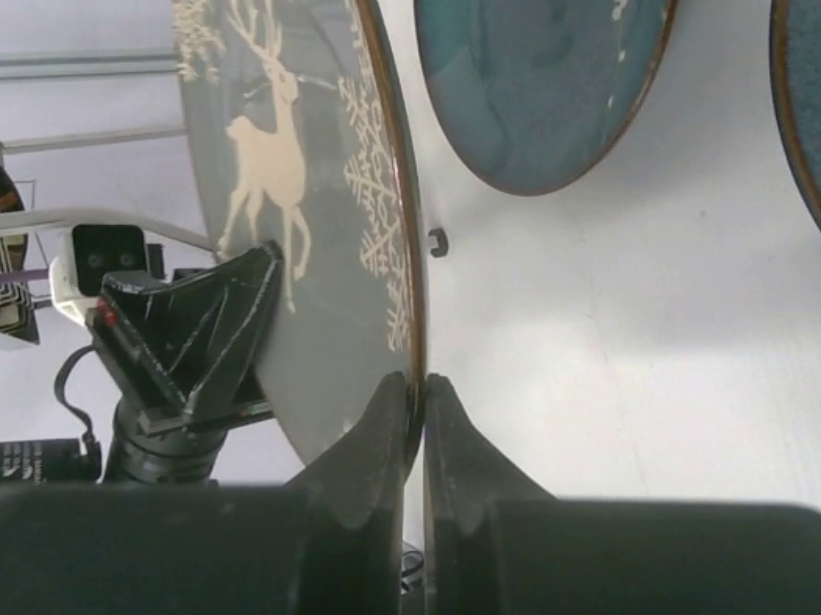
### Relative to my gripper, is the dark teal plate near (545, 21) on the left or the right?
Right!

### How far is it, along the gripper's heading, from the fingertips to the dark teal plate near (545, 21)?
I'd say 235 millimeters.

